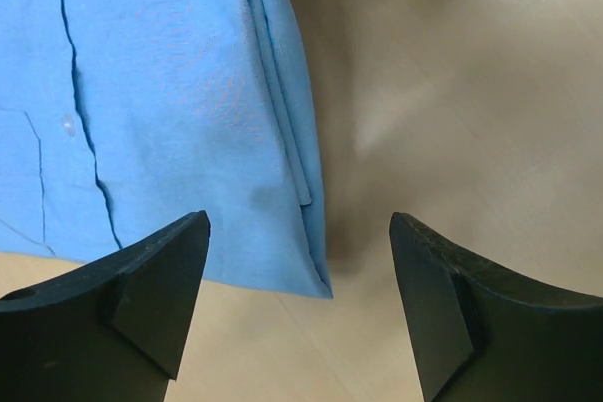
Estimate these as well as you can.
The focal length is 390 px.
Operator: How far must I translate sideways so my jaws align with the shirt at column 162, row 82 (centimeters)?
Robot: 6.5 centimeters left.
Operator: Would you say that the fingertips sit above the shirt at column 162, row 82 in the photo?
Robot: No.
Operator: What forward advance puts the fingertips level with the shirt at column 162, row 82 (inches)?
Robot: 2.7 inches.
